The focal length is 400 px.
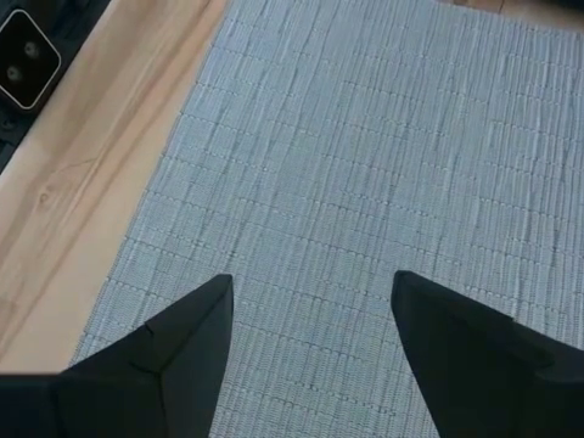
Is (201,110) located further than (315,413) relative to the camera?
Yes

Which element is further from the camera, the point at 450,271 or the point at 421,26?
the point at 421,26

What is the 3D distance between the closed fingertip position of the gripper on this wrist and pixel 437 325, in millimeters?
36

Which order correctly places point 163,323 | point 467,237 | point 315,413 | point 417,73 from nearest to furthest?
point 163,323
point 315,413
point 467,237
point 417,73

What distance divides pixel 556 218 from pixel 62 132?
0.30 m

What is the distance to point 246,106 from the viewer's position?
9.89 inches

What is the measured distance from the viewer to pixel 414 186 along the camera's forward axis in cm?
24.1

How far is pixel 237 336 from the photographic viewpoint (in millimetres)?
210

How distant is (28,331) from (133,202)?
8.9cm

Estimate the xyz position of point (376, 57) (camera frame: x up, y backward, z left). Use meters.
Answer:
(0.108, -0.267, -0.057)

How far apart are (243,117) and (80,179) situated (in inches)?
4.18

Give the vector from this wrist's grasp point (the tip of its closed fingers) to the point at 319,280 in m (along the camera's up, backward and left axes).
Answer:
(-0.015, -0.111, -0.010)

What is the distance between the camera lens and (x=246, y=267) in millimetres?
221

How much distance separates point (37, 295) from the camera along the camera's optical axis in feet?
0.69

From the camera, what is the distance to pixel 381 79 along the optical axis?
262 millimetres

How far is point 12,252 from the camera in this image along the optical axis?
0.709 ft

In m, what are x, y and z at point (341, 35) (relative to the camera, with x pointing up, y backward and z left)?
(0.126, -0.271, -0.033)

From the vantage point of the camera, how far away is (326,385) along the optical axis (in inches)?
8.07

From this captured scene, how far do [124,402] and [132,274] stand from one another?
0.19 meters

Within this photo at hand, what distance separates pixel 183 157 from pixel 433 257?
15.9 centimetres

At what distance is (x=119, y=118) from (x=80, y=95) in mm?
32

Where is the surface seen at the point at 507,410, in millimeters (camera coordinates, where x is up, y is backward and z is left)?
(-31, -64, -34)

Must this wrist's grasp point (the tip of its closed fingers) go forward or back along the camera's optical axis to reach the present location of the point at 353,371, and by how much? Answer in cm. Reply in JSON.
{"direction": "forward", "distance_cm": 9.8}

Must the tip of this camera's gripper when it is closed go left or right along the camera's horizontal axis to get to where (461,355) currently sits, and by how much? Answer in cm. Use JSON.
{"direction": "right", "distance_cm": 2.7}

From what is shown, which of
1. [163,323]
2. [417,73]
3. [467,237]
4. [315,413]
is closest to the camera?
[163,323]

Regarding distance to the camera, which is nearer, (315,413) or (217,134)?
(315,413)

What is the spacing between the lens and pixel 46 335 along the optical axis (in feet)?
0.67
